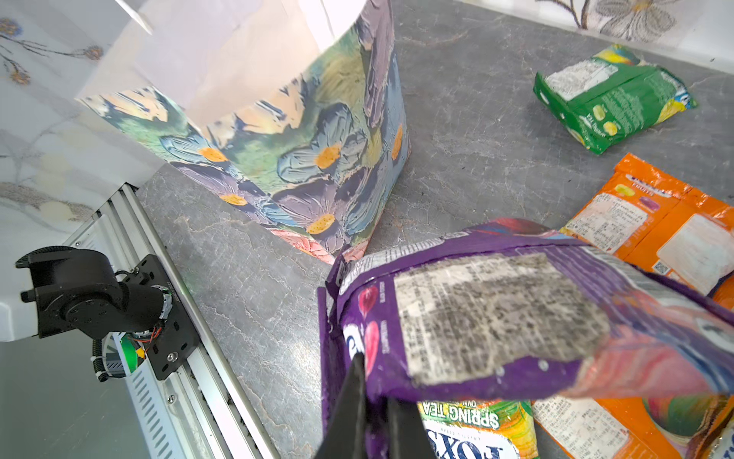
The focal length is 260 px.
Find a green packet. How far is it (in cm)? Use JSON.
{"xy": [610, 96], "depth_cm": 32.2}
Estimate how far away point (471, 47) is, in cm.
45.9
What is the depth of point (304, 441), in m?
0.302
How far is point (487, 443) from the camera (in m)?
0.231
